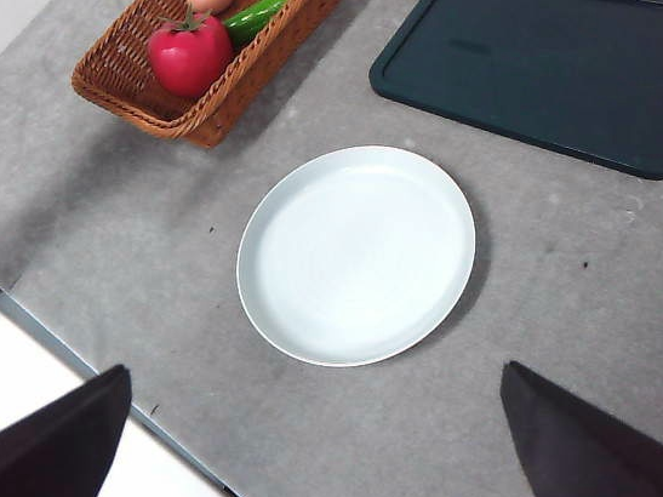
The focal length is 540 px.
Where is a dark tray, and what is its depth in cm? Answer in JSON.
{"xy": [577, 69], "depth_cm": 43.5}
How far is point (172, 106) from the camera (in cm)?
57.3
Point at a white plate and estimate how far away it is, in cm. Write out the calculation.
Pixel: (356, 256)
Edges: (246, 311), (465, 201)
Span in pixels = sqrt((465 - 246)^2 + (311 - 201)^2) = 245 px
True span: about 18.4 cm
Depth = focal length * true span / span in pixels = 540 * 18.4 / 245 = 40.6 cm
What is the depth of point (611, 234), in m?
0.372
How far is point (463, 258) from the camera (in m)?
0.388
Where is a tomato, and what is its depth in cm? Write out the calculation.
Pixel: (189, 51)
Edges: (159, 82), (220, 21)
Span in pixels = sqrt((220 - 159)^2 + (82 - 21)^2) = 86 px
True span: about 8.1 cm
Depth = focal length * true span / span in pixels = 540 * 8.1 / 86 = 50.9 cm
